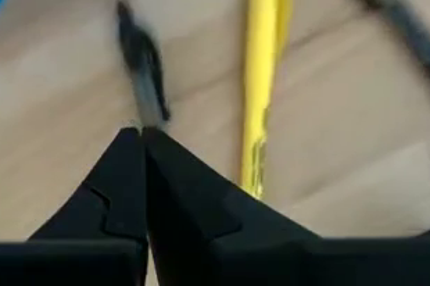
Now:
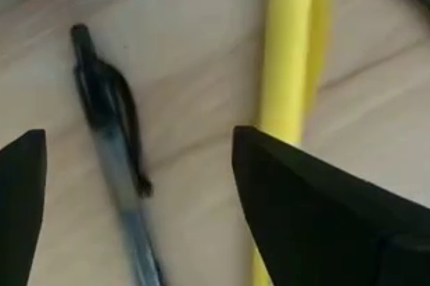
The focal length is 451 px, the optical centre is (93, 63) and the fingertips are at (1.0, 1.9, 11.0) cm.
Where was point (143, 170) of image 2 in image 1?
[164, 103]
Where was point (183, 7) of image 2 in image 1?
out of view
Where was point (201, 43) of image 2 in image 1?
[204, 14]
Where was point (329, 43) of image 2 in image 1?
[291, 15]
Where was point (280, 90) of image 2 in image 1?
[258, 48]
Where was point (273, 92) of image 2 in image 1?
[253, 49]
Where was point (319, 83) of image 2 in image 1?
[285, 43]
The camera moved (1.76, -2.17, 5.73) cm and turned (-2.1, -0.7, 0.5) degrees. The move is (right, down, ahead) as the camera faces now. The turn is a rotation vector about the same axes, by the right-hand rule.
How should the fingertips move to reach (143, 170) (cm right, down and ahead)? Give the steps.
In image 1: (164, 103)
Lens distortion: small
With the camera's turn undone = (164, 103) rotated by (2.1, 0.7, -0.5) degrees = (170, 86)
Disparity in y = 86 - 170 = -84 px
Pixels from centre = 86 - 63 = 23 px
Depth = (focal length · move down - pixels from centre · move ahead) / disparity = (451 · (-2.17) - 23 · 5.73) / (-84) = (-978.67 - 131.79) / (-84) = -1110.46 / (-84) = 13.2 cm
Right of the camera = (x - centre x) · depth / focal length = (143 - 93) · 13.2 / 451 = 1.5 cm
Down from the camera = (y - centre y) · depth / focal length = (170 - 63) · 13.2 / 451 = 3.1 cm
From the fingertips = (right, down, depth) - fingertips = (1.5, 3.1, 13.2) - (1.0, 1.9, 11.0) = (0.5, 1.2, 2.2) cm
If I closed now, would that point be between the fingertips? no
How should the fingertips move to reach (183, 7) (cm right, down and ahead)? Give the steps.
In image 1: out of view, so can't triangulate
Depth ≈ 12.7 cm
Right of the camera = (x - centre x) · depth / focal length = (183 - 93) · 12.7 / 451 = 2.5 cm
Down from the camera = (y - centre y) · depth / focal length = (7 - 63) · 12.7 / 451 = -1.6 cm
From the fingertips = (right, down, depth) - fingertips = (2.5, -1.6, 12.7) - (1.0, 1.9, 11.0) = (1.5, -3.5, 1.7) cm
If I closed now, would that point be between the fingertips? no
